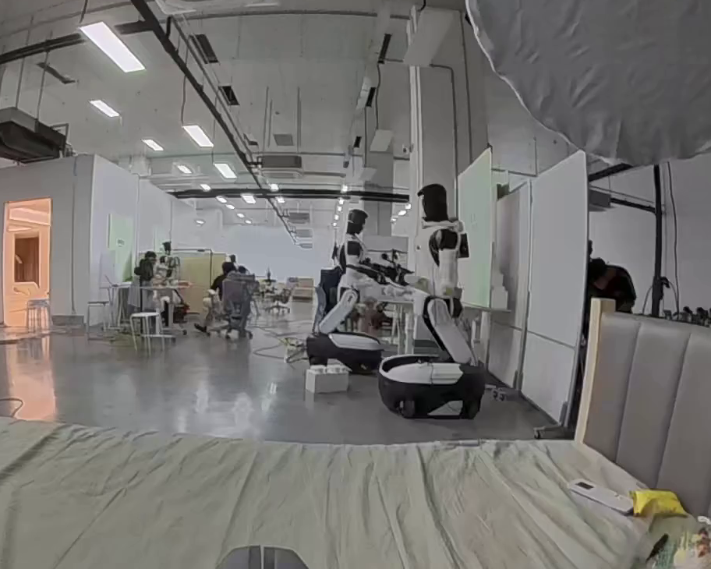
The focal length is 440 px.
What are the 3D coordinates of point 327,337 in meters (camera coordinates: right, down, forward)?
(-0.252, 0.491, 4.079)

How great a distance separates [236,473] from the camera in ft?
2.57

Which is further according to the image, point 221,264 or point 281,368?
point 221,264

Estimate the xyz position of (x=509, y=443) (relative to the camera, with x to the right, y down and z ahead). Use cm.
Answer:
(41.5, 39.2, 107.2)

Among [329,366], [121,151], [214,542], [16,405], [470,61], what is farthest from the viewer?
[121,151]

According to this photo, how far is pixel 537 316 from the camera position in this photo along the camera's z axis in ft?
10.63

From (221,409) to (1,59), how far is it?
505.1 cm

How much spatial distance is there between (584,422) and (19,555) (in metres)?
1.28

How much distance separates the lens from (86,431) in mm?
904

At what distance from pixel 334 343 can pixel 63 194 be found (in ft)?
17.77

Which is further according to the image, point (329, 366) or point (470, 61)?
point (470, 61)

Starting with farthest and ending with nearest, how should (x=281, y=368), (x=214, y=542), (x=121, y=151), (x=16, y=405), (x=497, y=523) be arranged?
(x=121, y=151), (x=281, y=368), (x=16, y=405), (x=497, y=523), (x=214, y=542)

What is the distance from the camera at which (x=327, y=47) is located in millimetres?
6575

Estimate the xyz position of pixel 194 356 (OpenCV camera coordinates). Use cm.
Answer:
(-177.5, 77.8, 462.3)

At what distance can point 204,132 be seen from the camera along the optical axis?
728.4cm

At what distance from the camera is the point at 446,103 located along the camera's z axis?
613.1 cm

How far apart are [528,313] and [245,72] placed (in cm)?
617.0

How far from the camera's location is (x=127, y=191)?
22.935 ft

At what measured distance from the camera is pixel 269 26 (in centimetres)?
619.2

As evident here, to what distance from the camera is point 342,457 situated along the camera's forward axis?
914 mm

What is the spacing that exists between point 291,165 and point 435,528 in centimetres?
745.9

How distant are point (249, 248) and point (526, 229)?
457.0cm

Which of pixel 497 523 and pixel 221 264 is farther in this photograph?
pixel 221 264
